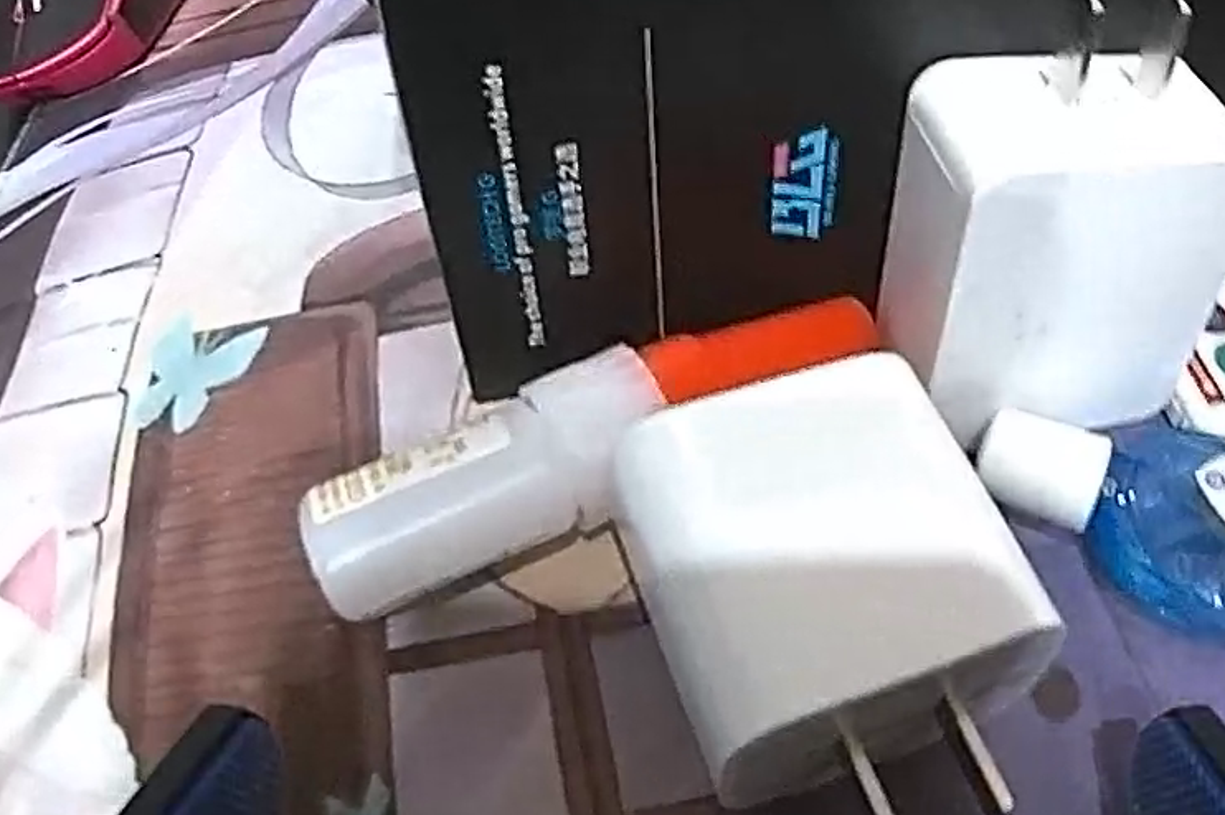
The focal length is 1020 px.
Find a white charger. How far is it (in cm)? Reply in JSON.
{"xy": [839, 591], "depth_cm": 10.6}
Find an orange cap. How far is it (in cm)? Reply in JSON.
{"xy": [682, 360], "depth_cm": 13.7}
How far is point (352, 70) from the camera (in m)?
0.223
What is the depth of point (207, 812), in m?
0.087
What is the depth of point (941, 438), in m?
0.120
